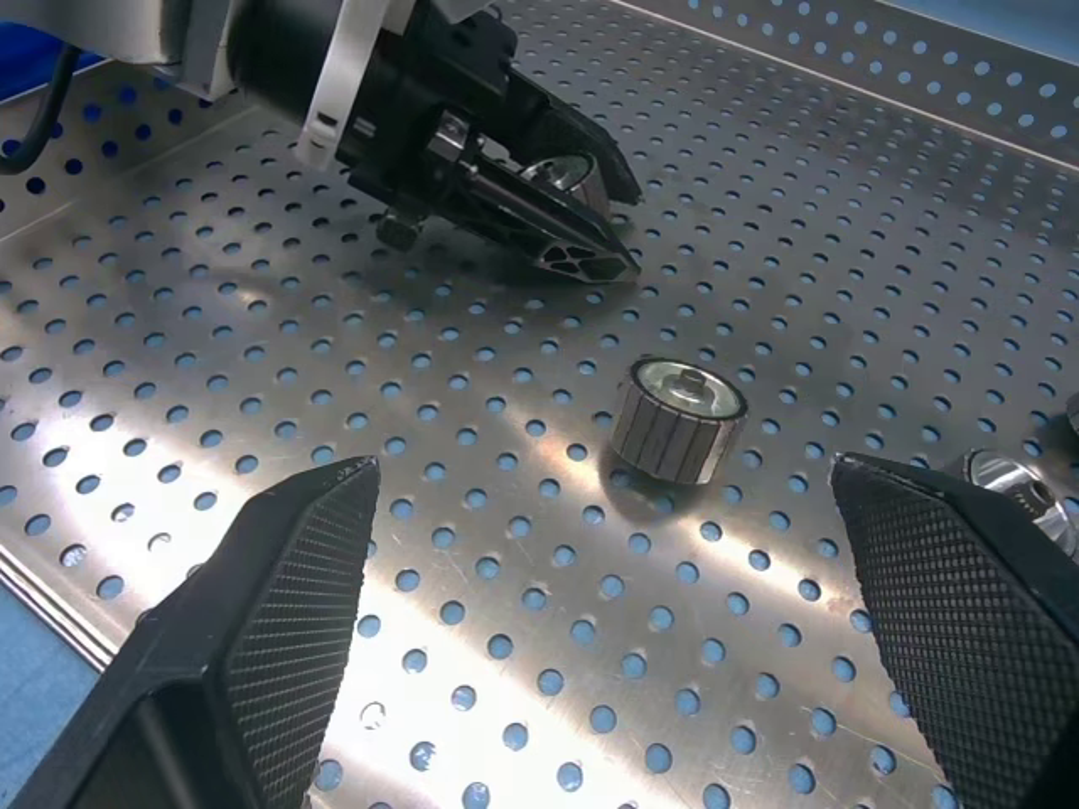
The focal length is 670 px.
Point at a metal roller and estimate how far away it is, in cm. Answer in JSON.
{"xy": [680, 413], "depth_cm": 18.6}
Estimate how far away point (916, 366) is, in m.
0.257
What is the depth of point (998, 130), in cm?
35.4
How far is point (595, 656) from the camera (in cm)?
17.6
